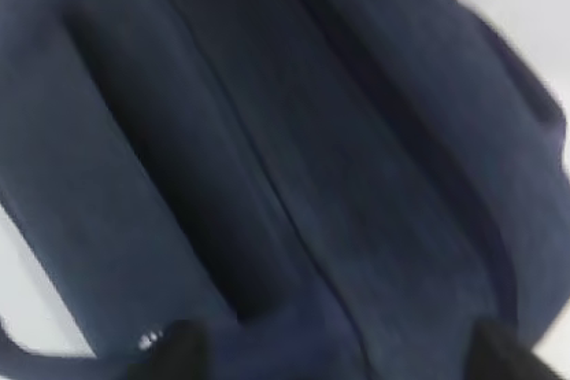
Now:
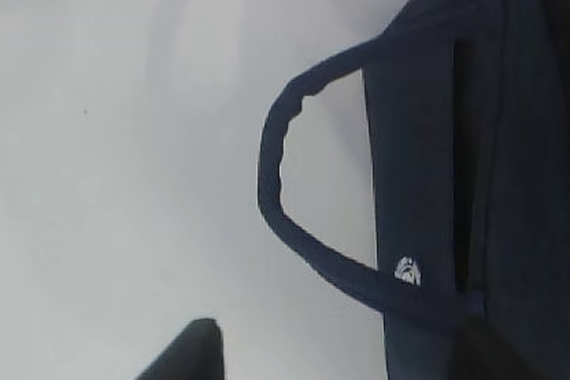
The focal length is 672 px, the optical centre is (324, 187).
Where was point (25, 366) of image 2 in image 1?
out of view
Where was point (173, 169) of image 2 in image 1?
out of view
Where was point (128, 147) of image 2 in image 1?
out of view
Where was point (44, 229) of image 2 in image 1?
out of view
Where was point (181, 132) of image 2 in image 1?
out of view
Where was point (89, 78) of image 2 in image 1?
out of view
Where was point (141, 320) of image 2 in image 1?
out of view
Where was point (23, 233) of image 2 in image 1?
out of view
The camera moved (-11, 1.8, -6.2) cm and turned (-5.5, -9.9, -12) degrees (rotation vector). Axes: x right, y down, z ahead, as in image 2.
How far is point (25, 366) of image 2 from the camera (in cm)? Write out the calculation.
Same point in image 1: out of view, so can't triangulate
Depth ≈ 44.2 cm
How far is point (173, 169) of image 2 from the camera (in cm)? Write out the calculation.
Same point in image 1: out of view, so can't triangulate
Depth ≈ 46.0 cm
